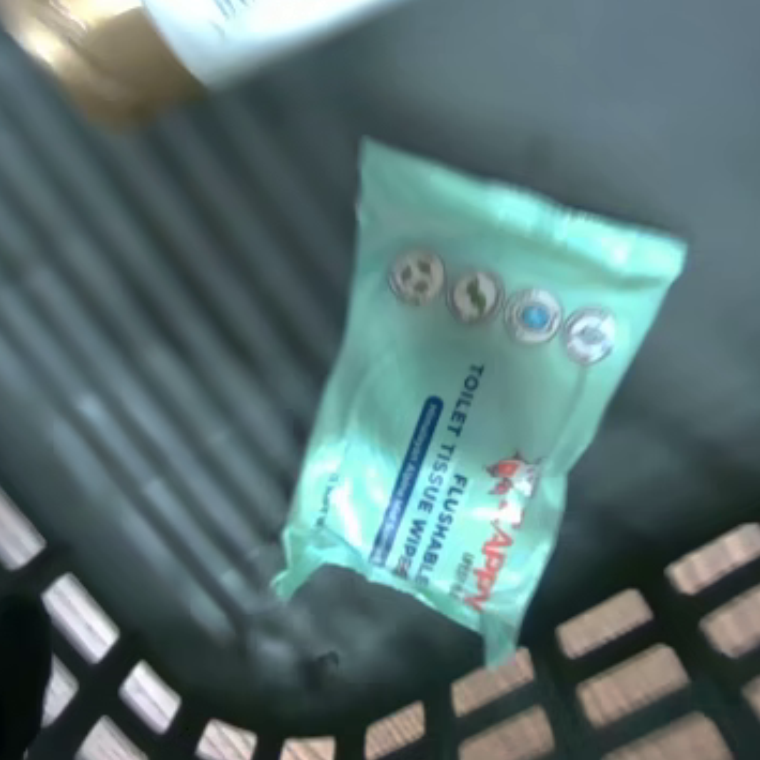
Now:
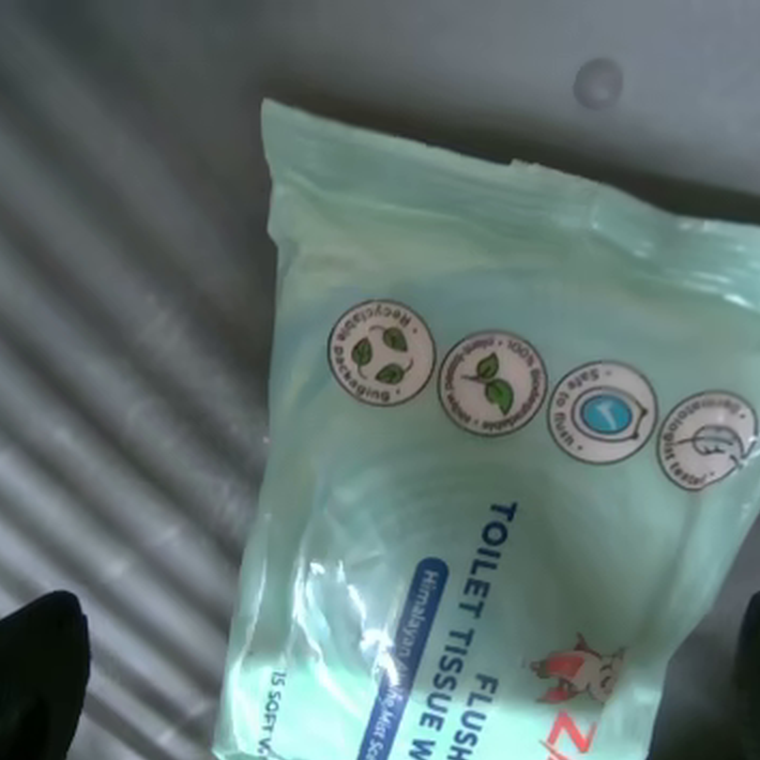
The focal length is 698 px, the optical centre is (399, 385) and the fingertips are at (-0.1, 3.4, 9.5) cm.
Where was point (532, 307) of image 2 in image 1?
[499, 257]
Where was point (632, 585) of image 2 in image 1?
[547, 419]
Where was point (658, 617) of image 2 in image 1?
[562, 441]
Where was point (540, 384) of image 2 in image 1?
[500, 297]
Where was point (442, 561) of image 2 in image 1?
[440, 398]
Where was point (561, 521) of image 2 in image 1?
[508, 377]
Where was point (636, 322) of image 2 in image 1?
[554, 269]
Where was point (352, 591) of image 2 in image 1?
[386, 416]
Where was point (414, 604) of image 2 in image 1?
[421, 426]
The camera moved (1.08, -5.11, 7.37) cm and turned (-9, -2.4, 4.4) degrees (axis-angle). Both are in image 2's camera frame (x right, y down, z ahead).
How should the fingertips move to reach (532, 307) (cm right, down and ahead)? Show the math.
Match in image 1: (499, 257)
Lens distortion: small
Corrected for the turn = (499, 257) rotated by (9, 2.4, -4.4) degrees = (519, 129)
Disparity in y = 129 − 307 = -178 px
Pixels from centre = 129 − 385 = -256 px
Depth = (focal length × move down − pixels from centre × move ahead) ÷ disparity = (698 × (-5.11) − (-256) × 7.37) ÷ (-178) = (-3566.78 − (-1886.72)) ÷ (-178) = -1680.06 ÷ (-178) = 9.4 cm
Right of the camera = (x − centre x) × depth ÷ focal length = (532 − 399) × 9.4 ÷ 698 = 1.8 cm
Down from the camera = (y − centre y) × depth ÷ focal length = (307 − 385) × 9.4 ÷ 698 = -1.1 cm
Offset = (right, down, depth) − fingertips = (1.8, -1.1, 9.4) − (-0.1, 3.4, 9.5) = (1.9, -4.5, -0.1) cm
Is that point where the fingertips would close? no
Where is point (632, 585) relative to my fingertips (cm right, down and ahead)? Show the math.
Match in image 1: (547, 419)
Lens distortion: small
Corrected for the turn = (547, 419) rotated by (9, 2.4, -4.4) degrees = (577, 296)
Disparity in y = 296 − 585 = -289 px
Pixels from centre = 296 − 385 = -89 px
Depth = (focal length × move down − pixels from centre × move ahead) ÷ disparity = (698 × (-5.11) − (-89) × 7.37) ÷ (-289) = (-3566.78 − (-655.93)) ÷ (-289) = -2910.85 ÷ (-289) = 10.1 cm
Right of the camera = (x − centre x) × depth ÷ focal length = (632 − 399) × 10.1 ÷ 698 = 3.4 cm
Down from the camera = (y − centre y) × depth ÷ focal length = (585 − 385) × 10.1 ÷ 698 = 2.9 cm
Offset = (right, down, depth) − fingertips = (3.4, 2.9, 10.1) − (-0.1, 3.4, 9.5) = (3.5, -0.5, 0.6) cm
Is that point where the fingertips would close? maybe
